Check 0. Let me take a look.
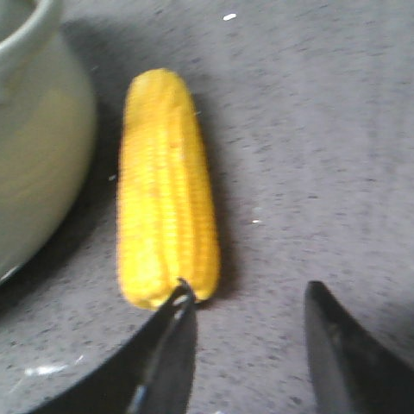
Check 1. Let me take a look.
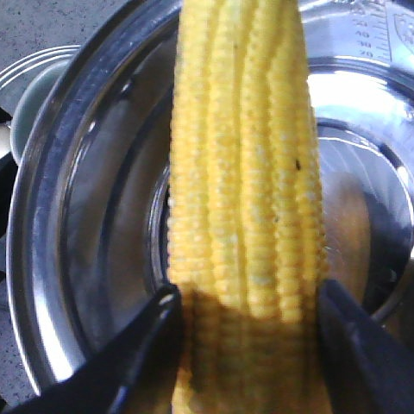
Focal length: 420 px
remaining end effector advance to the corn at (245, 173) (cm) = 0.8
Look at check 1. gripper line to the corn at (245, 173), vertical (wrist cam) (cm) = up: 3.8
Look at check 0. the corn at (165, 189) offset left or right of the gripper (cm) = left: 4.3
